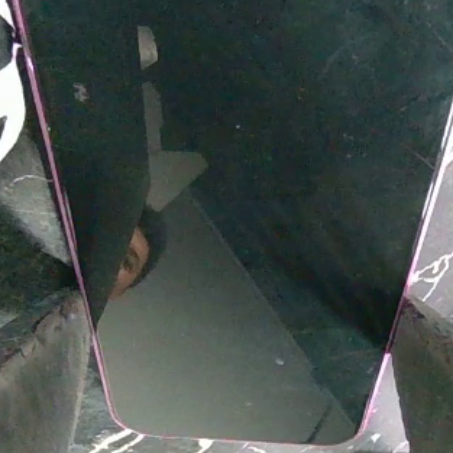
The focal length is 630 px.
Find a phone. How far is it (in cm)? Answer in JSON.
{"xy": [249, 7], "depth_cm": 9.6}
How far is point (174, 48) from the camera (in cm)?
10.0
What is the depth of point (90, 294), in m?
0.140
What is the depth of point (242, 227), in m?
0.126
